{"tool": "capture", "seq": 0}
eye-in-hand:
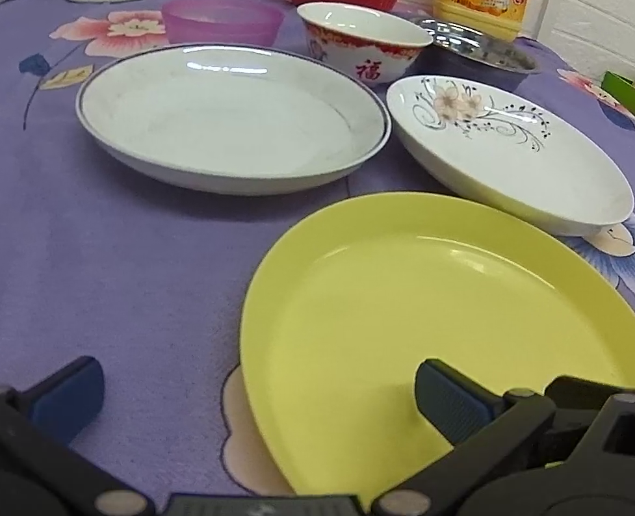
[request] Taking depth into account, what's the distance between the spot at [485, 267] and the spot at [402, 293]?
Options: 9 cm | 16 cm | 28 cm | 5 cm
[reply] 5 cm
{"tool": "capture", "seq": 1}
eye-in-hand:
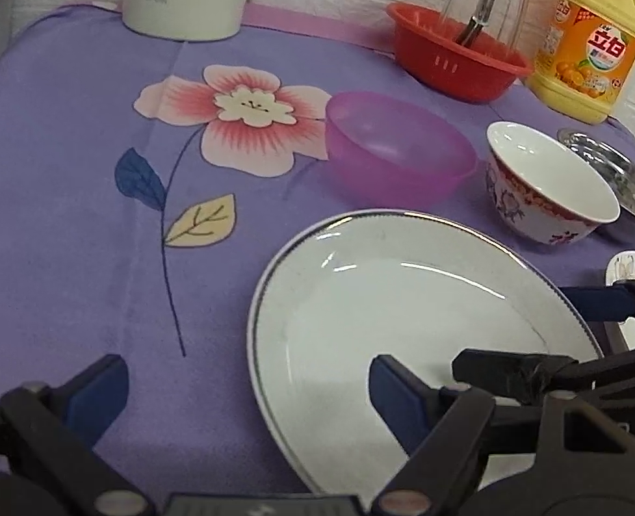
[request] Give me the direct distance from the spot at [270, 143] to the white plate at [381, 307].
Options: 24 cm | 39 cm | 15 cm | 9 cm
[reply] 15 cm
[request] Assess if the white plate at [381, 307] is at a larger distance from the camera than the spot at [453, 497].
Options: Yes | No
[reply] Yes
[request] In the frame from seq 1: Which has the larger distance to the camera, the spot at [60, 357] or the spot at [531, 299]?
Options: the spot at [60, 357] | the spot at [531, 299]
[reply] the spot at [531, 299]
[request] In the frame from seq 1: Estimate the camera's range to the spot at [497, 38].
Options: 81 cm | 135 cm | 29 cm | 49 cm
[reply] 49 cm
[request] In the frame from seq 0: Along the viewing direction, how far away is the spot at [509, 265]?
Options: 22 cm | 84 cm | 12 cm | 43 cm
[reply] 22 cm
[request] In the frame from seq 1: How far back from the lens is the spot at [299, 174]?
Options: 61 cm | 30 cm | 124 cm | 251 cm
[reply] 30 cm
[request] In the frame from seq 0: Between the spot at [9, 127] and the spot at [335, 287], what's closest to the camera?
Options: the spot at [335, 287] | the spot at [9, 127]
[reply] the spot at [335, 287]
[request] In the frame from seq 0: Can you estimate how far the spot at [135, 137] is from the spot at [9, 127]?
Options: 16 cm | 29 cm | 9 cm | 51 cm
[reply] 9 cm
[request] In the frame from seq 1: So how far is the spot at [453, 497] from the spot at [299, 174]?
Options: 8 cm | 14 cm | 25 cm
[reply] 25 cm
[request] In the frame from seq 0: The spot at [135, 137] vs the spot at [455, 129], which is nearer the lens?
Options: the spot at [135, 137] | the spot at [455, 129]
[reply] the spot at [135, 137]
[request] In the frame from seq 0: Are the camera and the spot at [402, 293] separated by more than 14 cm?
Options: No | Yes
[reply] Yes
